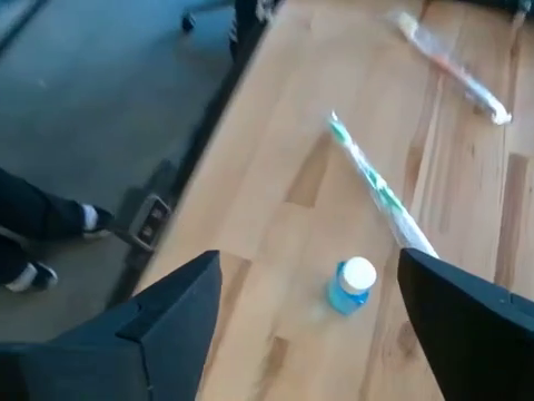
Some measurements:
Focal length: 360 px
**For a grab at the centre of this view, which way would the grab be too far relative to the white cap at [357, 279], left or right?**
left

**Hit the white cap at [357, 279] from its left side, as seen in the image: would it move toward the picture's middle?**
no

